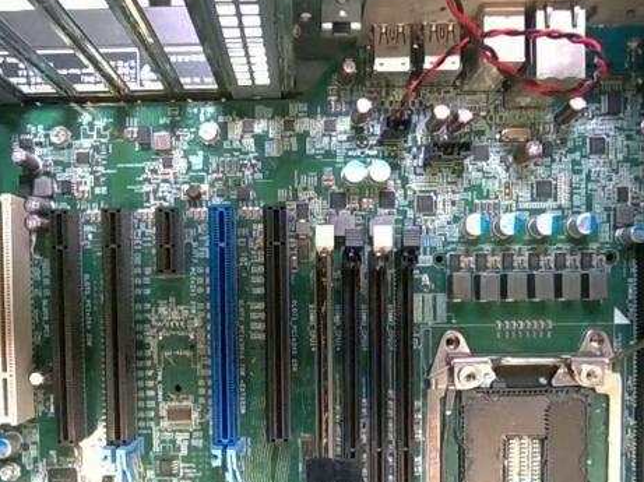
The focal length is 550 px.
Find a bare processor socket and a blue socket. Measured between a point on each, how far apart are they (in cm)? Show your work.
Bare processor socket: at (528, 451), depth ≈ 21.3 cm
Blue socket: at (220, 326), depth ≈ 20.8 cm
Offset in the image plane ≈ 12.9 cm
Depth offset = 21.3 − 20.8 = 0.5 cm
Straight-line distance = √(offset in the image plane² + depth offset²) = √(12.9² + 0.5²) = 12.9 cm
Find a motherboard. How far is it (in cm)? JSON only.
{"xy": [178, 147], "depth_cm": 21.3}
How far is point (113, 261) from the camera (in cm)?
20.7
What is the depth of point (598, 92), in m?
0.210
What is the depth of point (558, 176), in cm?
21.1
